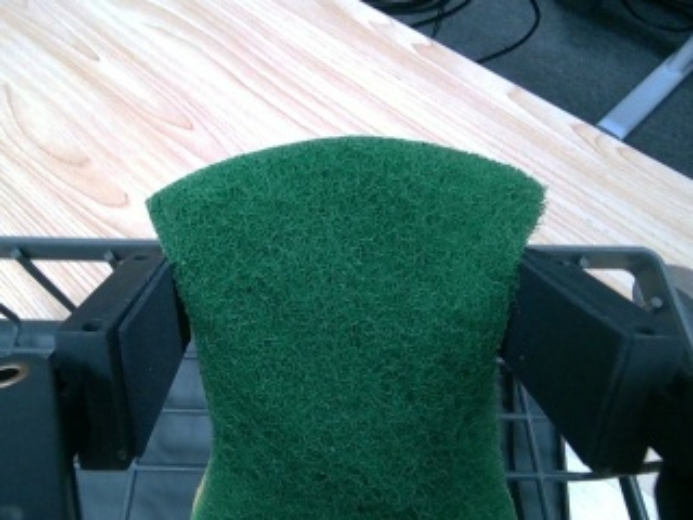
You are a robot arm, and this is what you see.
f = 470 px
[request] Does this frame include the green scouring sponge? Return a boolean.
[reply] true
